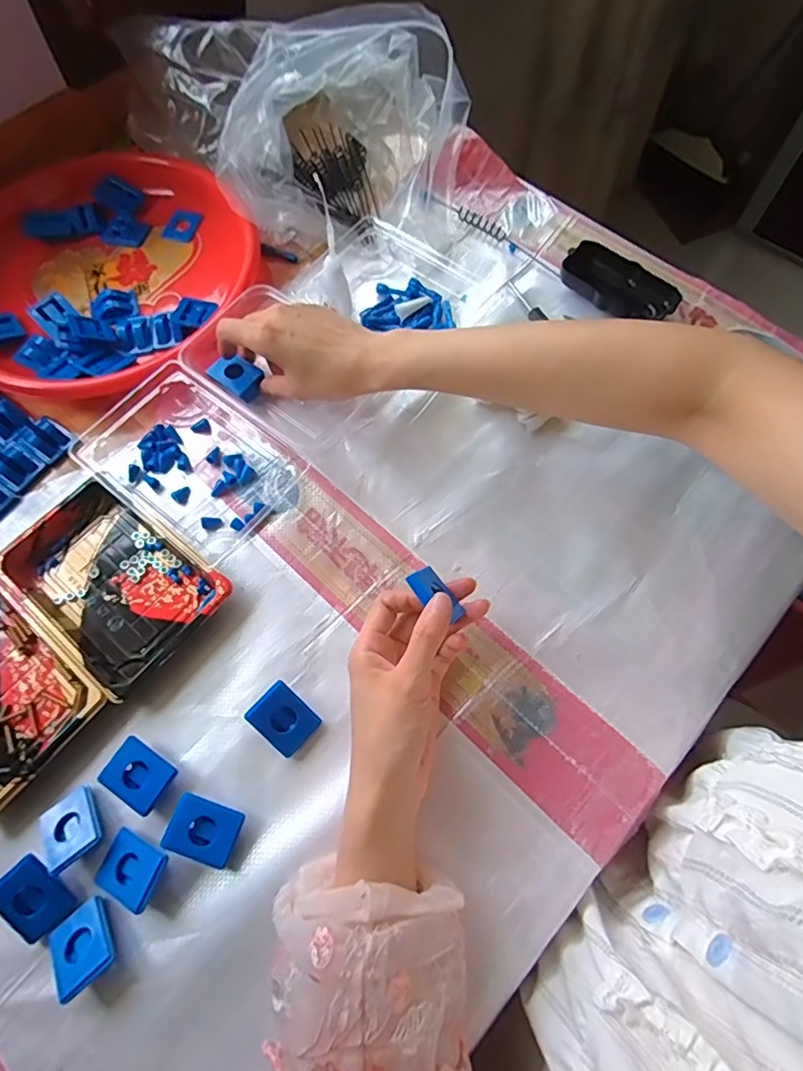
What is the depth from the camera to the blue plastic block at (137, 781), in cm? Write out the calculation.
Edges: (113, 755), (164, 793)
Physical size across the line of sight: about 4.3 cm
Apparent size = sqrt((164 - 113)^2 + (793 - 755)^2) = 64 px
Focal length: about 540 px
Depth = focal length * physical size / apparent size = 540 * 4.3 / 64 = 36.3 cm
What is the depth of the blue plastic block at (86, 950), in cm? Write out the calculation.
Edges: (98, 896), (62, 1004)
Physical size across the line of sight: about 6.8 cm
Apparent size = sqrt((98 - 62)^2 + (1004 - 896)^2) = 114 px
Depth = focal length * physical size / apparent size = 540 * 6.8 / 114 = 32.2 cm
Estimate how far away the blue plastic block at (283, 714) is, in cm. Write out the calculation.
Edges: (260, 697), (307, 741)
Physical size across the line of sight: about 4.5 cm
Apparent size = sqrt((307 - 260)^2 + (741 - 697)^2) = 64 px
Depth = focal length * physical size / apparent size = 540 * 4.5 / 64 = 38.0 cm
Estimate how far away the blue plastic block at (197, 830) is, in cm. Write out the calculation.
Edges: (170, 819), (235, 845)
Physical size across the line of sight: about 4.6 cm
Apparent size = sqrt((235 - 170)^2 + (845 - 819)^2) = 70 px
Depth = focal length * physical size / apparent size = 540 * 4.6 / 70 = 35.5 cm
